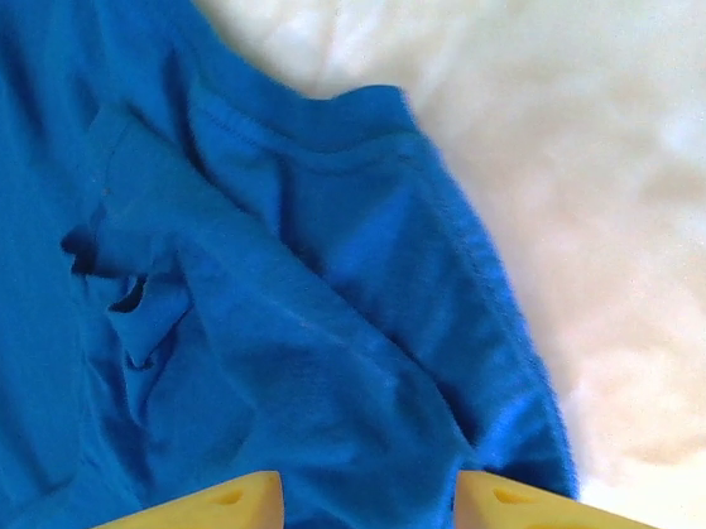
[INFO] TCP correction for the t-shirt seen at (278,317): 2.8 cm to the left / 0.1 cm up.
